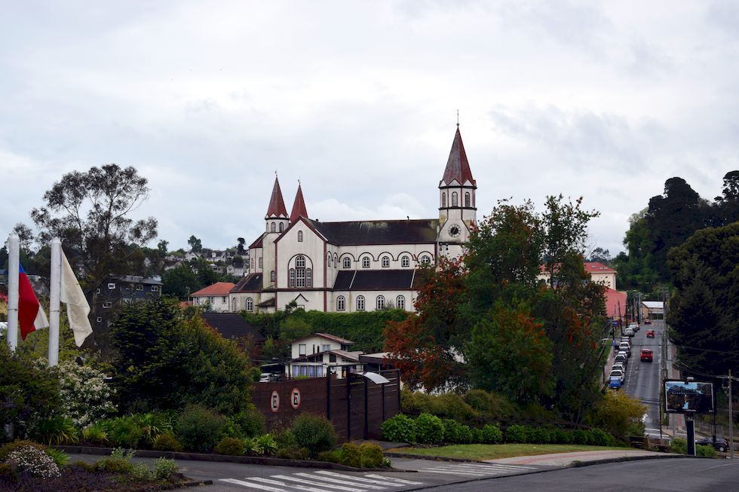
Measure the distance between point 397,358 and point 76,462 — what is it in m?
31.4

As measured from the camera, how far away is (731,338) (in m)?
73.2

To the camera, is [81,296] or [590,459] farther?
[590,459]

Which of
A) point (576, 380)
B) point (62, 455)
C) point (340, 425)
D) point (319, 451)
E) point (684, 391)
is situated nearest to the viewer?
point (62, 455)

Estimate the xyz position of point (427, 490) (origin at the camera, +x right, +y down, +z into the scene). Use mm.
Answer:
(1151, 4811, 16516)

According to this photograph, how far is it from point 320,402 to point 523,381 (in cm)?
1423

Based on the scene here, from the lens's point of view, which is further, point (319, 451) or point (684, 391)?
point (684, 391)

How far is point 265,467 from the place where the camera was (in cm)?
1916

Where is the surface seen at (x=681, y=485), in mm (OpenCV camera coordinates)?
(6971, 5361, 18750)

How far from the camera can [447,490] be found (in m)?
16.5

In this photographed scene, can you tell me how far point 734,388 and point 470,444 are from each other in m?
50.7

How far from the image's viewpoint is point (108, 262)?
47.4 m

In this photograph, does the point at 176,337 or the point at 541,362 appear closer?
the point at 176,337

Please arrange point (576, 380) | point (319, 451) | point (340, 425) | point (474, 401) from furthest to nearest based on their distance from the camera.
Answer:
point (576, 380) → point (474, 401) → point (340, 425) → point (319, 451)

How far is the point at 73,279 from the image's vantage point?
2170cm

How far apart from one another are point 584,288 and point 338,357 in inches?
996

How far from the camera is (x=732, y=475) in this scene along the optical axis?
74.8 ft

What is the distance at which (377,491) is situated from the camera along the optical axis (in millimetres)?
16156

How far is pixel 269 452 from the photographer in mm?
20266

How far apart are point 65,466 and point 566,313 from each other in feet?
102

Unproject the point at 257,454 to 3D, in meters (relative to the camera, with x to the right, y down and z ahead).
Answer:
(-2.69, 5.01, 20.11)

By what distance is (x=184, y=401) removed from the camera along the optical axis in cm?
2253

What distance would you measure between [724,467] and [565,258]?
65.8 feet
